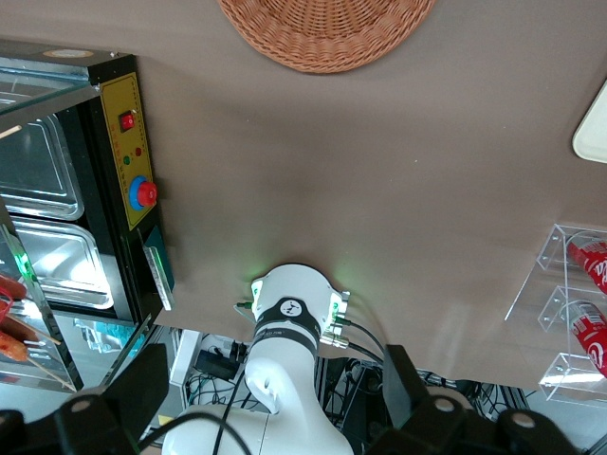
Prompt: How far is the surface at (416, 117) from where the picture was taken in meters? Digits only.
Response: 0.550

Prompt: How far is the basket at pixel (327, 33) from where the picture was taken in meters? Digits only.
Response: 0.493

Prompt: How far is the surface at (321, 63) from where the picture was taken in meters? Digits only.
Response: 0.475

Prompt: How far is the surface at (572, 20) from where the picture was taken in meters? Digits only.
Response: 0.462

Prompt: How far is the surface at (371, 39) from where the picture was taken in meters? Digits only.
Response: 0.471

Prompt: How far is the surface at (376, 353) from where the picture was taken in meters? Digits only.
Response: 0.851

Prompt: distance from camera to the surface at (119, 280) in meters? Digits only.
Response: 0.637

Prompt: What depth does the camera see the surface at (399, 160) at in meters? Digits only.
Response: 0.590

